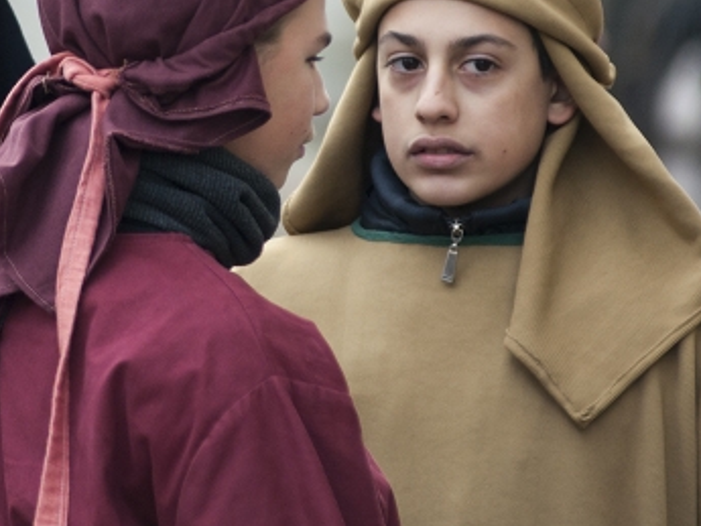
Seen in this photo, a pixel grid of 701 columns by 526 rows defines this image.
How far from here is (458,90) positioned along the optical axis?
6.72 meters

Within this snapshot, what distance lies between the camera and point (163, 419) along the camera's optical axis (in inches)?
185

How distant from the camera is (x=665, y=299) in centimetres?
656

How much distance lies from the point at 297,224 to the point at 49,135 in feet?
7.30

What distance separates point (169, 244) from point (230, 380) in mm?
360

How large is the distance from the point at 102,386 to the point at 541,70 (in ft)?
7.21

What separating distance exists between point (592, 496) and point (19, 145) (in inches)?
65.3

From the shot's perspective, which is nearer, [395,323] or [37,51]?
[395,323]

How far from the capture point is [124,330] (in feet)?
15.9

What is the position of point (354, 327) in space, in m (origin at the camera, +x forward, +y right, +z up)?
(6.94, 0.01, -0.10)

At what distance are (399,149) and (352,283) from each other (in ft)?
1.06

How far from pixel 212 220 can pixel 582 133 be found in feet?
6.52

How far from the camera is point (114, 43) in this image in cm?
514

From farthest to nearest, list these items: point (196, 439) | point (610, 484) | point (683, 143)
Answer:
point (683, 143) → point (610, 484) → point (196, 439)

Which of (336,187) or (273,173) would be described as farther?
(336,187)

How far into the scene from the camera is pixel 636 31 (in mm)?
14783

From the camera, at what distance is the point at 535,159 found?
6924mm

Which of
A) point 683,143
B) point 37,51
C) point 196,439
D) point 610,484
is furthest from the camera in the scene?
point 37,51

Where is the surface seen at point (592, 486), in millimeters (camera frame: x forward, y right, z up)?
(6491, 352, -325)

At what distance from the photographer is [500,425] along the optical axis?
261 inches

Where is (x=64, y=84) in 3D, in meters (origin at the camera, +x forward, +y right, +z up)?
(5.23, -0.34, 0.21)

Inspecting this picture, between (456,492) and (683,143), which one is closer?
(456,492)

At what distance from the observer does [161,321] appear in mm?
4826
